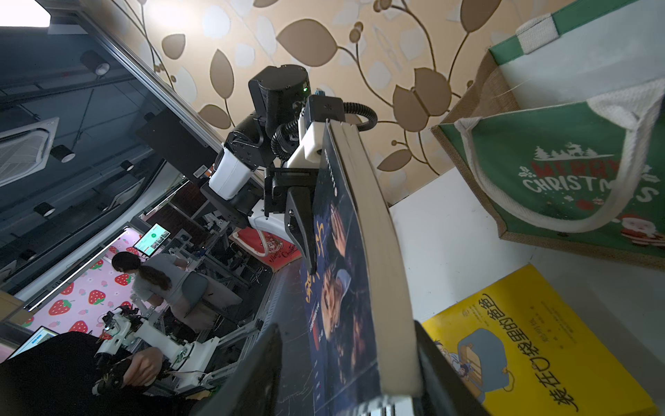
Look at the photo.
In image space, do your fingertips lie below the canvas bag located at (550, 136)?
yep
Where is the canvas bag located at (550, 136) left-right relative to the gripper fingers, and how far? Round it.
right: 8 inches
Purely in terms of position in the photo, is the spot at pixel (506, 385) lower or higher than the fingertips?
lower
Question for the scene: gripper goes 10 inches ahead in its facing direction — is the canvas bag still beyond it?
nope
